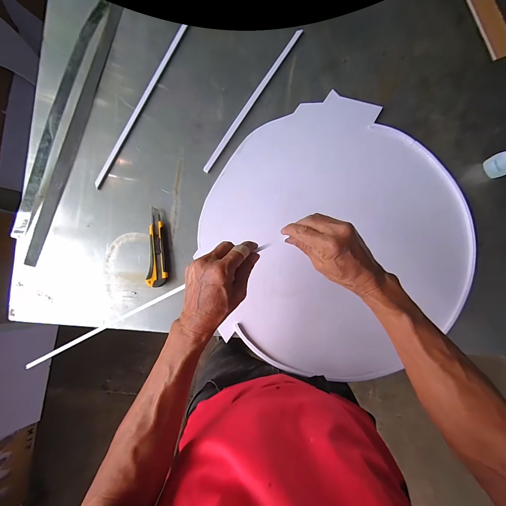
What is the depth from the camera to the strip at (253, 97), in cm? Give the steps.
Edges: (300, 28), (204, 172)
True size parallel to the image plane ~ 38.2 cm
Size in pixels = sqrt((300 - 204)**2 + (172 - 28)**2) = 173 px
Focal length ~ 260 px
Distance from the camera = focal length * true size / size in pixels = 260 * 38.2 / 173 = 57.4 cm
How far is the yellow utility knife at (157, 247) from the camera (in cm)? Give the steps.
Edges: (160, 210), (154, 287)
True size parallel to the image plane ~ 16.5 cm
Size in pixels = sqrt((160 - 154)**2 + (287 - 210)**2) = 77 px
Distance from the camera = focal length * true size / size in pixels = 260 * 16.5 / 77 = 55.7 cm
